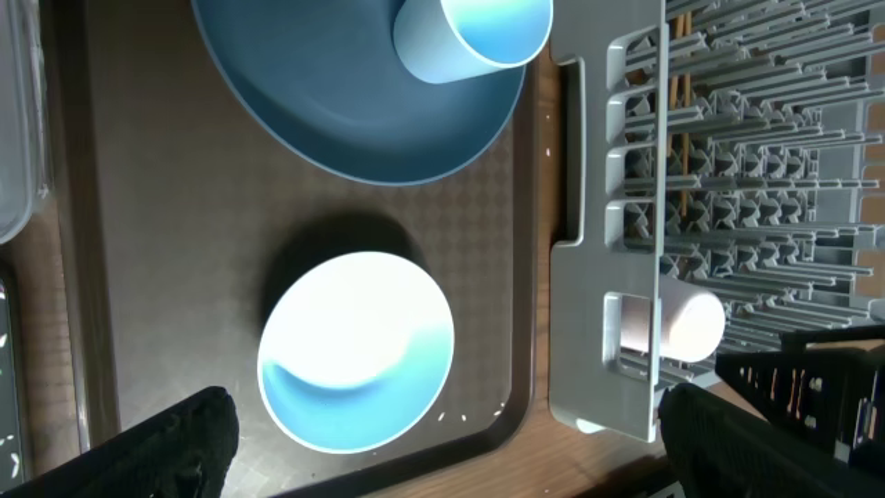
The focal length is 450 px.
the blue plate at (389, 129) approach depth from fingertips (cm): 23.6
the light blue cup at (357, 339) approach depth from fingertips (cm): 17.5
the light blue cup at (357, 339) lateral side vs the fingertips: left
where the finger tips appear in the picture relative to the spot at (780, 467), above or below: above
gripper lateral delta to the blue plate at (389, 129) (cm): 3.8 left
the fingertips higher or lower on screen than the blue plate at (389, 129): lower
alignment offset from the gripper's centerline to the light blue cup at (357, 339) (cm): 5.9 left, then 11.5 down
